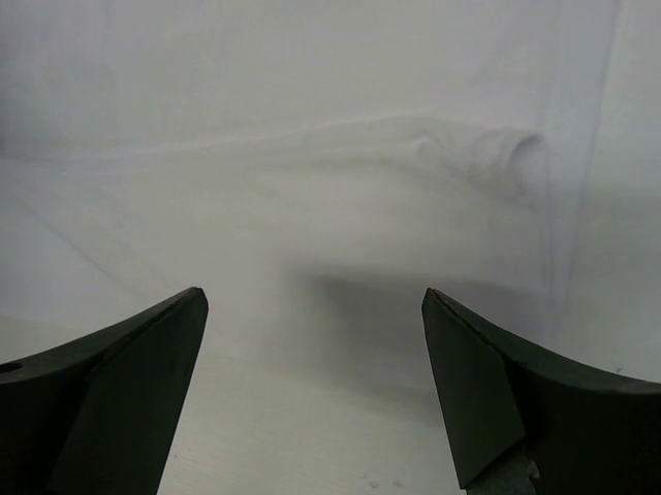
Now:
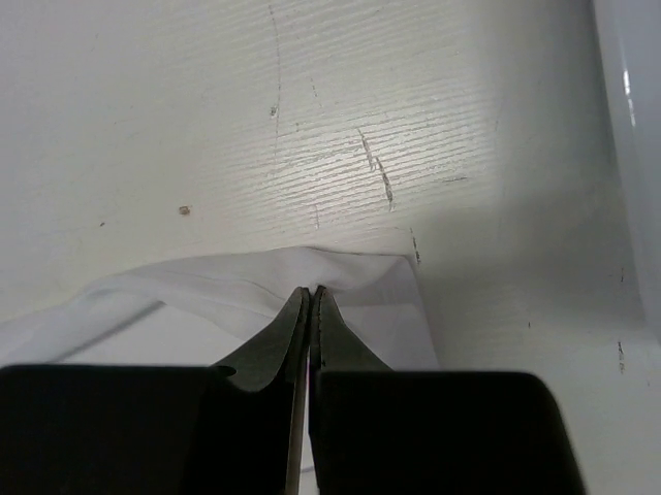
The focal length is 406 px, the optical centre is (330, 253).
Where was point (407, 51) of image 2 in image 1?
out of view
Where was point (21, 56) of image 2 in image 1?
out of view
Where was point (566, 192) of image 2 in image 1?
out of view
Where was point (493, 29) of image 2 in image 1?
out of view
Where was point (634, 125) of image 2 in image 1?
out of view
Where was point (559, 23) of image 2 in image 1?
out of view
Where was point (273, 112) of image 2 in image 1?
out of view
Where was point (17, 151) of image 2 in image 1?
out of view
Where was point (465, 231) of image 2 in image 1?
out of view
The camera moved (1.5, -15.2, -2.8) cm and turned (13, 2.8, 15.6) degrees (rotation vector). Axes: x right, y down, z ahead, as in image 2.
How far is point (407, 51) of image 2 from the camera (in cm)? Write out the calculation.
Same point in image 1: out of view, so can't triangulate
Depth ≈ 18.7 cm
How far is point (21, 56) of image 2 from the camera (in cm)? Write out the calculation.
Same point in image 1: out of view, so can't triangulate
Depth ≈ 23.4 cm
